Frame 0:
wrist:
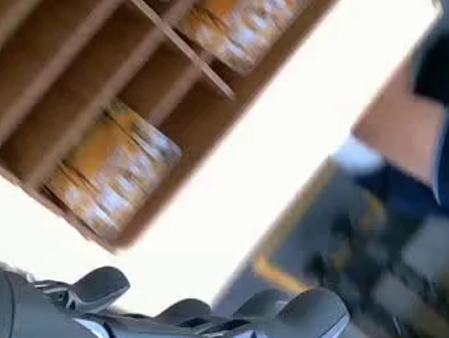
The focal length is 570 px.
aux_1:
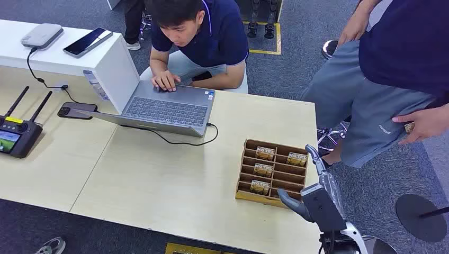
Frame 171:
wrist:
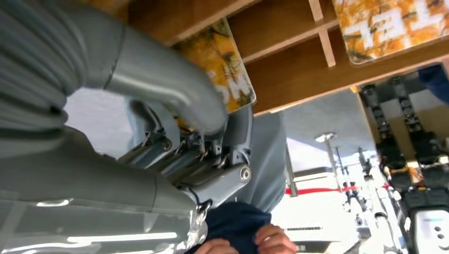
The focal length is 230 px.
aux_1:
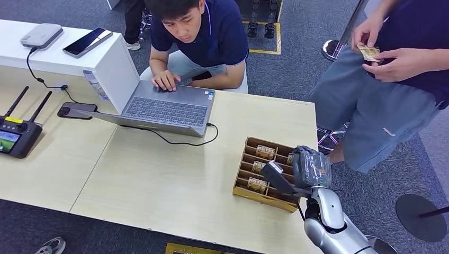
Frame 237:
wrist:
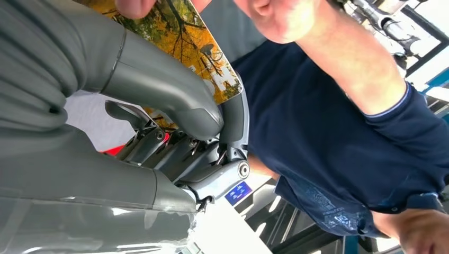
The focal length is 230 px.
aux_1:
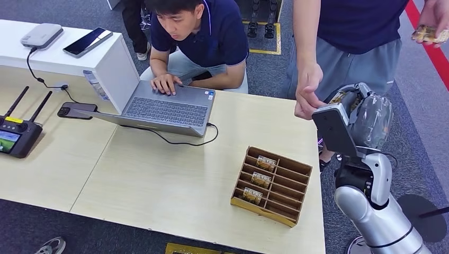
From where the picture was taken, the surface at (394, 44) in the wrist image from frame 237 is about 65.6 in away.
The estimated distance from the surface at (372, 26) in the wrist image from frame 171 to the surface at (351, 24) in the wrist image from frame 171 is 0.3 in.
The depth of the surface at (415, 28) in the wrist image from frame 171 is 3.5 in.
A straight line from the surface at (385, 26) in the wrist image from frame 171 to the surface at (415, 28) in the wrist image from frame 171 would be 0.4 in long.
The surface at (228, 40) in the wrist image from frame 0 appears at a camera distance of 9.7 in.
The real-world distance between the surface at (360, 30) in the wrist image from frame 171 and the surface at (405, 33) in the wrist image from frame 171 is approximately 0.6 in.
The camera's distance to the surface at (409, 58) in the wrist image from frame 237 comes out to 64.1 in.
